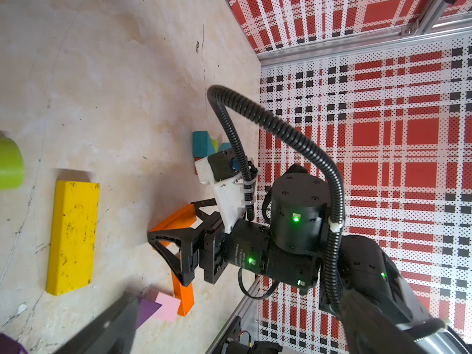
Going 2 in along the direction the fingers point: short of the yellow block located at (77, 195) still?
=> Yes.
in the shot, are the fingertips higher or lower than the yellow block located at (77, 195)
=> Lower.
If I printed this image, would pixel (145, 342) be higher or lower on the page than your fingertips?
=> Lower.
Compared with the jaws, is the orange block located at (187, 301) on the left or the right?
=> Left.
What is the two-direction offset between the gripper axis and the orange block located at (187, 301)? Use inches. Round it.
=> 3 in to the left, 9 in down.
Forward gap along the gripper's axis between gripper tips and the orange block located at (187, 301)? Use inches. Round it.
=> 6 in.
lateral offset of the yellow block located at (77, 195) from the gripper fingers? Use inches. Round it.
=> 6 in to the left.
